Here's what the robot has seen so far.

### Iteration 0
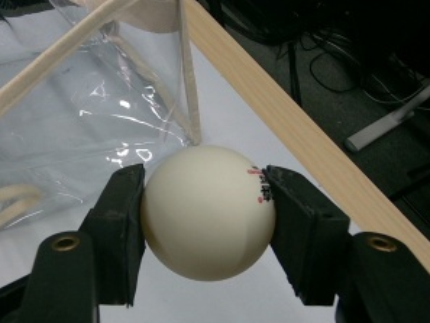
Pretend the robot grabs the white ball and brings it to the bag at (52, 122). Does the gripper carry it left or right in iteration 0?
left


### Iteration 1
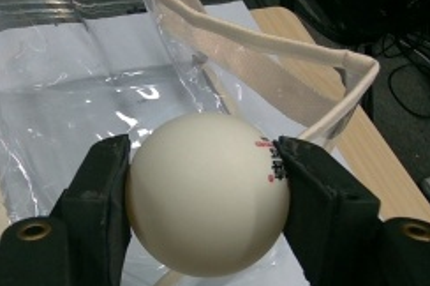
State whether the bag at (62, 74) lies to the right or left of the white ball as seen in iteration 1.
left

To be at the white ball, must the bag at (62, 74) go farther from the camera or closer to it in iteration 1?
closer

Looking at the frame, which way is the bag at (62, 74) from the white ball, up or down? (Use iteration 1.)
up

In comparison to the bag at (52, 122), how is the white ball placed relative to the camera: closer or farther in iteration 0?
closer

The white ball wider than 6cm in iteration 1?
no

